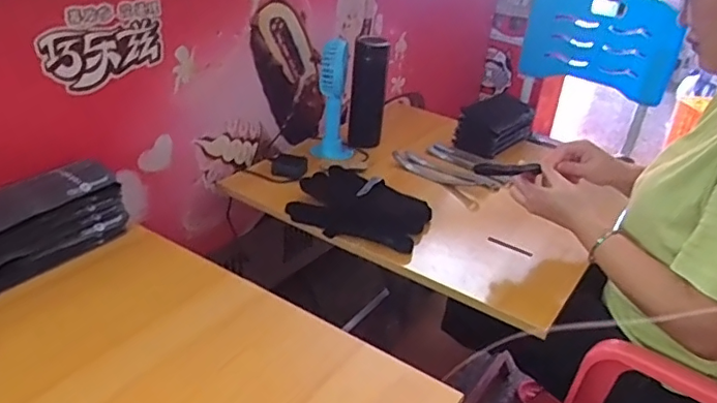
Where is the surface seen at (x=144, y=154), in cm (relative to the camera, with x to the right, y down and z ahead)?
(-33.8, -7.4, 91.4)

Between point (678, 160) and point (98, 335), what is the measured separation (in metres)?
0.729

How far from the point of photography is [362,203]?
37.63 inches

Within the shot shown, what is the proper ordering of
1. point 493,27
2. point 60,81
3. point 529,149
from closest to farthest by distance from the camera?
point 60,81, point 529,149, point 493,27

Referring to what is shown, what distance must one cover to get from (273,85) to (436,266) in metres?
0.479

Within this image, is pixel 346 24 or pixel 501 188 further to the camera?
pixel 346 24

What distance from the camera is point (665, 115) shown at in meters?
2.490

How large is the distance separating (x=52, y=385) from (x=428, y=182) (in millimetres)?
752

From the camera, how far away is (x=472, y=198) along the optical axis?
110.6 centimetres

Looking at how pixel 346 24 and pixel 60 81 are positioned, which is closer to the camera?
pixel 60 81

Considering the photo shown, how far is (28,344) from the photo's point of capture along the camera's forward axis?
58.7 cm

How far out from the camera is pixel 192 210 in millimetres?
1043

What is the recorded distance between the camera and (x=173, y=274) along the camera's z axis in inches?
27.25

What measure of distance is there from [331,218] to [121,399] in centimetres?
45.8

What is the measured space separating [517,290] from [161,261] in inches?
22.42

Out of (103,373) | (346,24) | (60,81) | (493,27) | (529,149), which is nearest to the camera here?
(103,373)

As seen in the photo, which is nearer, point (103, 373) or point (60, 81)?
point (103, 373)

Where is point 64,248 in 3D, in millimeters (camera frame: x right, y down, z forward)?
(-374, 60, 735)

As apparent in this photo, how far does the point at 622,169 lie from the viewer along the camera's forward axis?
91.6 centimetres

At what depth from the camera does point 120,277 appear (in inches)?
26.55

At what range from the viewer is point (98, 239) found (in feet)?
2.509

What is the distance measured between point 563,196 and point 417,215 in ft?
0.773

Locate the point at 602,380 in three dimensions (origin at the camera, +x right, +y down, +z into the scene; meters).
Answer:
(0.333, 0.245, 0.787)
